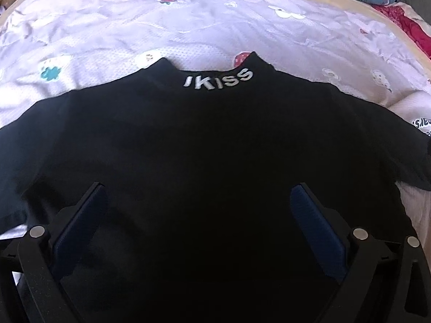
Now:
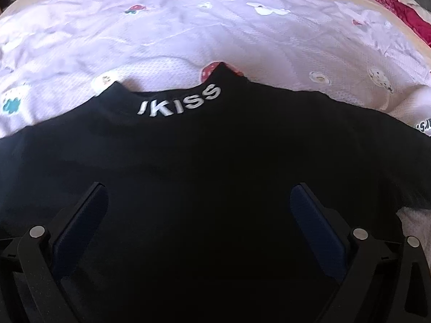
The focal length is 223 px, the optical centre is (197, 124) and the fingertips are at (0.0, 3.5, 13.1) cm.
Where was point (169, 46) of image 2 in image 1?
[203, 35]
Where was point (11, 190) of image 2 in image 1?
[54, 147]
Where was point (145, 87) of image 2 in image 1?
[185, 67]
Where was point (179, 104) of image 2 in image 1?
[219, 81]
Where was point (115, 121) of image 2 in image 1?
[163, 90]
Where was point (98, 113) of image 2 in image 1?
[149, 81]
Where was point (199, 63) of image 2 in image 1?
[231, 51]
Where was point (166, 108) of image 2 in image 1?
[209, 83]
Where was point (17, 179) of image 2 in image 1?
[61, 136]
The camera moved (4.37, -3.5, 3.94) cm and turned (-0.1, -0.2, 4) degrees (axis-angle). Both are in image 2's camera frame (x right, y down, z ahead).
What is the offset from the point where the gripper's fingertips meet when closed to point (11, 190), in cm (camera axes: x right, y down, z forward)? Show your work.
Same point in image 1: (54, 147)
Lens distortion: too large to triangulate
Estimated depth ≈ 16.1 cm
Right of the camera ≈ -19.1 cm
Down from the camera ≈ 6.8 cm
Offset = (right, down, depth) - fingertips = (-19.1, 6.8, 16.1) - (0.0, 3.5, 13.1) = (-19.1, 3.3, 3.0) cm
Between the fingers? no
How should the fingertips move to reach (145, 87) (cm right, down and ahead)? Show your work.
Same point in image 1: (185, 67)
Lens distortion: small
Without the rotation = (185, 67) rotated by (0.1, 0.2, -4) degrees = (182, 68)
Disparity in x = 182 - 145 = 37 px
Pixels from centre = 182 - 197 = -15 px
Depth = (focal length * move right - pixels from centre * move ahead) / disparity = (223 * 4.37 - (-15) * 3.94) / 37 = (974.51 - (-59.1)) / 37 = 1033.61 / 37 = 27.9 cm
Right of the camera ≈ -6.7 cm
Down from the camera ≈ -4.8 cm
Offset = (right, down, depth) - fingertips = (-6.7, -4.8, 27.9) - (0.0, 3.5, 13.1) = (-6.7, -8.3, 14.8) cm
Between the fingers? no
